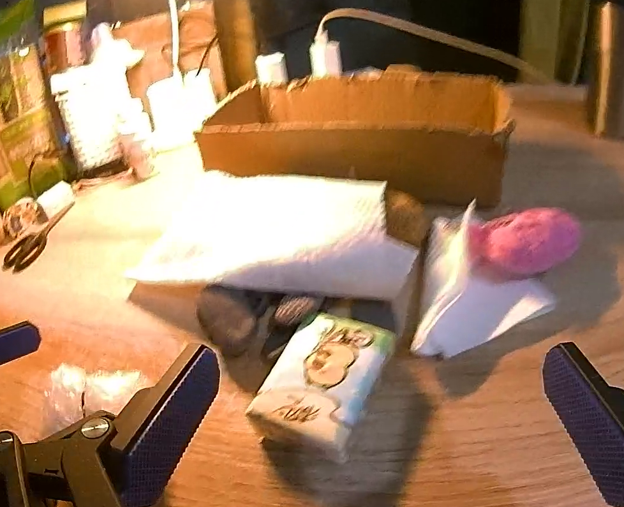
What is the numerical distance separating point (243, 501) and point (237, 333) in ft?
0.28

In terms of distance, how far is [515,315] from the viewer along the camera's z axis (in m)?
0.19

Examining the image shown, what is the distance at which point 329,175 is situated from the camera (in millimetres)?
299

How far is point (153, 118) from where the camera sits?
0.50m

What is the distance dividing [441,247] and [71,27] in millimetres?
492

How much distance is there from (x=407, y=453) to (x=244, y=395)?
0.09 m

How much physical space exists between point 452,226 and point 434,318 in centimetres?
8.4

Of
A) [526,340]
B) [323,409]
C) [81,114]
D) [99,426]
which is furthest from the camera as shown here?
[81,114]

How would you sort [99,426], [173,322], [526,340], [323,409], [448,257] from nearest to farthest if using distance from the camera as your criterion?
[99,426]
[323,409]
[526,340]
[448,257]
[173,322]

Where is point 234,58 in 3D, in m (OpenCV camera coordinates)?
(-0.139, -0.317, 0.587)

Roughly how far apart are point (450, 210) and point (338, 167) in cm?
9.0

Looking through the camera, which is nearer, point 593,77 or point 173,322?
point 173,322

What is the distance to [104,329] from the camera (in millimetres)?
248

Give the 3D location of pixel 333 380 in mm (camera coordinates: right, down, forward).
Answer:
(8, 55, 164)

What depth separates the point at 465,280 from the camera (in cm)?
19.6

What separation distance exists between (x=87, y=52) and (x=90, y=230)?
252mm

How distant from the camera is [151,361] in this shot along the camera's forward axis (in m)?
0.22

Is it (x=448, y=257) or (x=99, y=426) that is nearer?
(x=99, y=426)

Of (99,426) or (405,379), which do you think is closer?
(99,426)

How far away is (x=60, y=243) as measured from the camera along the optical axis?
349 mm

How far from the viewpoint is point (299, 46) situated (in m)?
0.82

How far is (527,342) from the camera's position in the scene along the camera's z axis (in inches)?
7.12

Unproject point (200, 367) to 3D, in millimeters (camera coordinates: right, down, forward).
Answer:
(-32, 31, 103)
